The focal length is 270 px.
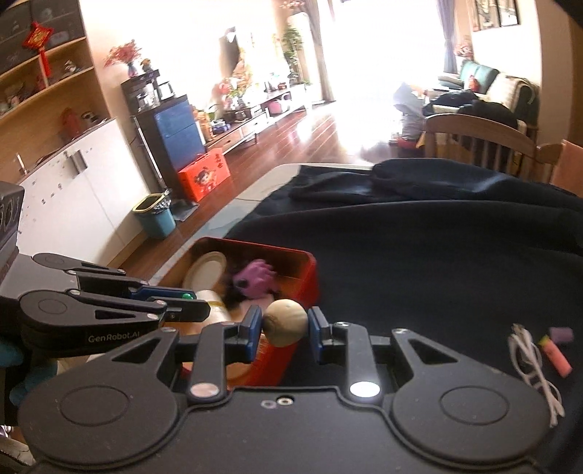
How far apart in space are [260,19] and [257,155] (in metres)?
2.25

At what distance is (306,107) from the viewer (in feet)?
12.87

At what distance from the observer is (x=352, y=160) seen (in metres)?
2.39

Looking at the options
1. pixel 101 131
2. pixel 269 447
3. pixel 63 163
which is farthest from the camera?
pixel 101 131

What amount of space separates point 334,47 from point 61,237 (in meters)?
4.55

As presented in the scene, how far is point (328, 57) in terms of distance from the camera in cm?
366.5

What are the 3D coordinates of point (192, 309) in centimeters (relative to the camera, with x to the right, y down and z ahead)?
(-7.3, 4.5, 19.6)

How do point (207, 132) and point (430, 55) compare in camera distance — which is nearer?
point (207, 132)

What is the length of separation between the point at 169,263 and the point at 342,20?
476.0cm

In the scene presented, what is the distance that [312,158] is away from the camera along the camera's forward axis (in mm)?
2582

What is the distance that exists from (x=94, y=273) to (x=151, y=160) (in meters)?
2.11

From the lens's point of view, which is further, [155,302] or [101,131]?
[101,131]

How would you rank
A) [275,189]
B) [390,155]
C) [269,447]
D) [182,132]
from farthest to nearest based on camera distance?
[390,155], [182,132], [275,189], [269,447]

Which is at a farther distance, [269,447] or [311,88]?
[311,88]

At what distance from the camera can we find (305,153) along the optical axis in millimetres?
2718

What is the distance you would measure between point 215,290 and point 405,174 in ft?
1.25

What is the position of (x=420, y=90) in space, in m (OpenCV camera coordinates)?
(1.512, -1.825, 2.425)

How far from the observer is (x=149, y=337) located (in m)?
0.08

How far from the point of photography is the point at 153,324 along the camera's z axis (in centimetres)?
14.1

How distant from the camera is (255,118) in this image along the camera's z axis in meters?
2.96

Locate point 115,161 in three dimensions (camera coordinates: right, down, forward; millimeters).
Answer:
(-1235, -640, 1587)

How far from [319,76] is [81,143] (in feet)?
12.90

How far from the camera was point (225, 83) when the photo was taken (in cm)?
270.0
